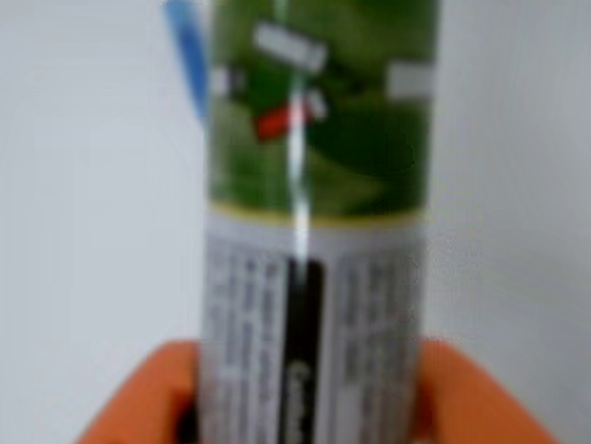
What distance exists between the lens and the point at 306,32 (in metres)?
0.070

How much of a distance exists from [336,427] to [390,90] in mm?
43

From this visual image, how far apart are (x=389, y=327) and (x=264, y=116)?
3.2 centimetres

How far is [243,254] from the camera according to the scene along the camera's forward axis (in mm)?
77

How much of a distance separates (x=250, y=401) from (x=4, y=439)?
13.5 cm

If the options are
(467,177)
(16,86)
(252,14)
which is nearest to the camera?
(252,14)

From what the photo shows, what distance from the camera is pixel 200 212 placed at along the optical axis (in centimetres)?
19.8

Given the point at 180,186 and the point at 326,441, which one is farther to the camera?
the point at 180,186

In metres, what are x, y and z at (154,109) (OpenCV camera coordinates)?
(-0.046, -0.037, 0.194)

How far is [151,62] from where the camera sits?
0.636ft

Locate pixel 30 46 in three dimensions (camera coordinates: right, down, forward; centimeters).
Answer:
(-8.3, -5.5, 18.3)

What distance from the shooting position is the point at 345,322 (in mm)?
76

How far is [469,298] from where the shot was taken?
8.81 inches

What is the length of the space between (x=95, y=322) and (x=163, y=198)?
0.045 metres

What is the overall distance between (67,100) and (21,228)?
43mm

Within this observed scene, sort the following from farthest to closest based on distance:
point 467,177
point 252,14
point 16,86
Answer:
point 467,177
point 16,86
point 252,14

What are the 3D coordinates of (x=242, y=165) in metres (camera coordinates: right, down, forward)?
(-0.007, -0.007, 0.075)

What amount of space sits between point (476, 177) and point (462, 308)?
50mm

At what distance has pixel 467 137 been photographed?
0.227m

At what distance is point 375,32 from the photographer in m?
0.070

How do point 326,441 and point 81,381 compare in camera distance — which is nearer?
point 326,441

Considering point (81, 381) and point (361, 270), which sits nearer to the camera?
point (361, 270)

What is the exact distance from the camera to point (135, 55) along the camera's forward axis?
0.631 ft
